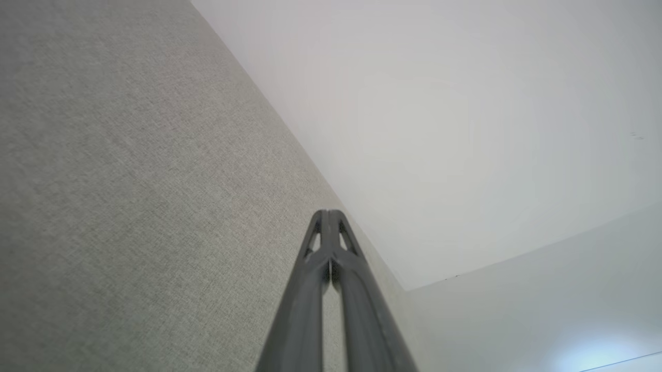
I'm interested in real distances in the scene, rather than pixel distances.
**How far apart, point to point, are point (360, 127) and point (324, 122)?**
The 3D distance between point (360, 127) and point (324, 122) comes to 3.3in.

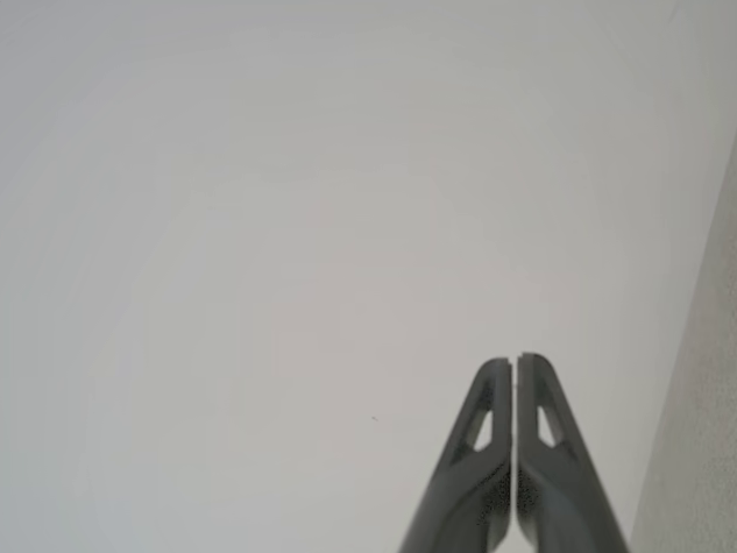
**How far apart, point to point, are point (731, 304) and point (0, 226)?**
The 3D distance between point (731, 304) and point (0, 226) comes to 25.0in.

